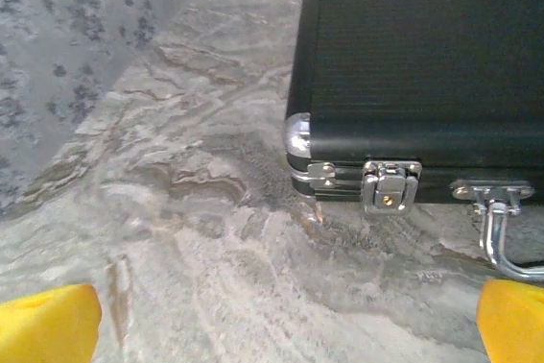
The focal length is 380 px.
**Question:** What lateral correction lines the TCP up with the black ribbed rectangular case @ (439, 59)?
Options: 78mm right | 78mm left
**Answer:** 78mm right

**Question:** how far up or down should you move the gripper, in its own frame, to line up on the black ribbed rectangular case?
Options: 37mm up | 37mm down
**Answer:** 37mm up

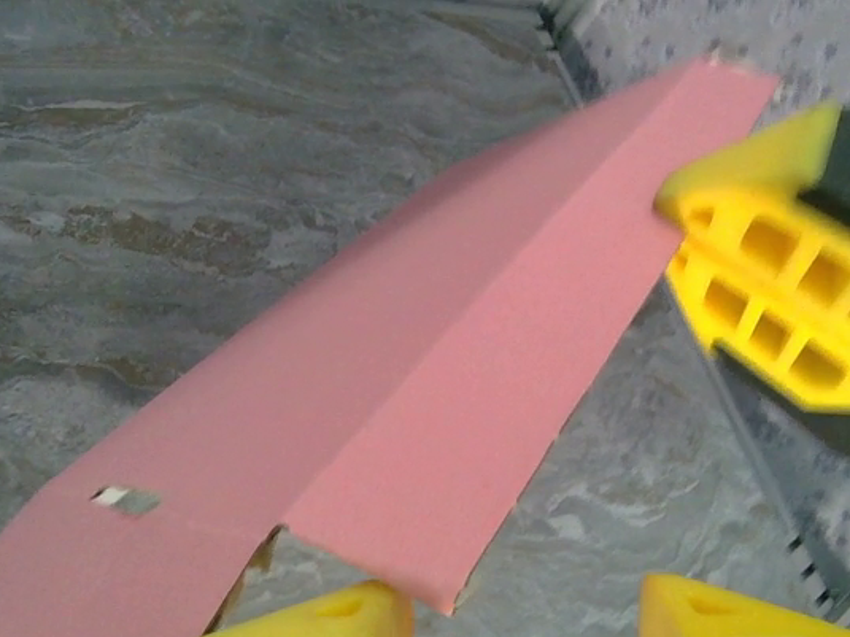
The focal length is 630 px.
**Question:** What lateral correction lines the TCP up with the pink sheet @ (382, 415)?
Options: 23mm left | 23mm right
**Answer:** 23mm left

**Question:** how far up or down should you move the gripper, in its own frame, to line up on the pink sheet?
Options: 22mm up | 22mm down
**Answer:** 22mm up

